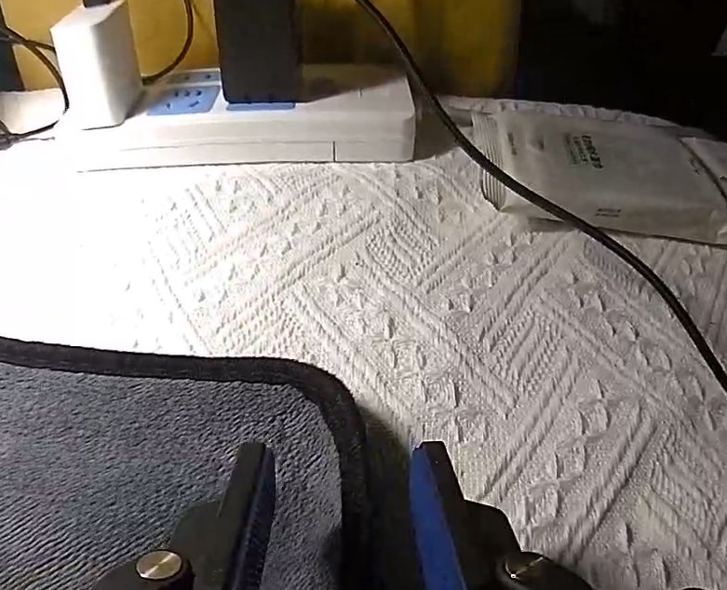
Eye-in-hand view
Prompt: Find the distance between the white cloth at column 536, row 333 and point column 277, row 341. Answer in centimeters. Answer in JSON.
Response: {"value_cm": 9.2}

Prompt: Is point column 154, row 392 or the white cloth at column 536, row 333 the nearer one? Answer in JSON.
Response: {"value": "point column 154, row 392"}

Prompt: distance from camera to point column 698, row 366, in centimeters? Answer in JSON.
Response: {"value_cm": 18.8}

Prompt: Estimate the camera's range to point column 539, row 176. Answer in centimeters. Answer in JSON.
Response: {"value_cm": 24.2}

